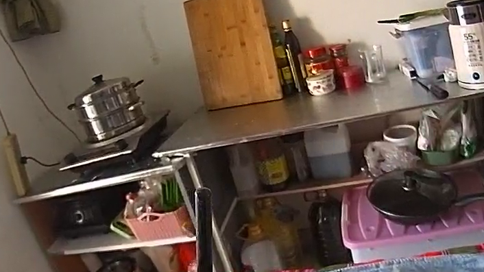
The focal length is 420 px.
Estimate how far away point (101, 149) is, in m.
1.440
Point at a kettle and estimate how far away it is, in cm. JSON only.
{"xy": [482, 58], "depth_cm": 90.4}
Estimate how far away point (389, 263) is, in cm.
51.7
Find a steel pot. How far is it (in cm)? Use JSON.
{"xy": [109, 107], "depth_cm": 146.3}
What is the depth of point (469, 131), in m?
1.257
